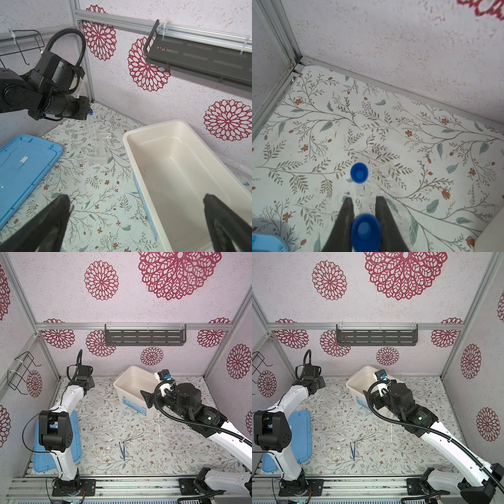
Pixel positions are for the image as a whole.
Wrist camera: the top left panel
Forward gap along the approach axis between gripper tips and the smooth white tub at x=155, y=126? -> approx. 35.8 cm
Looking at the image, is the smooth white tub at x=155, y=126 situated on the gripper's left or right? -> right
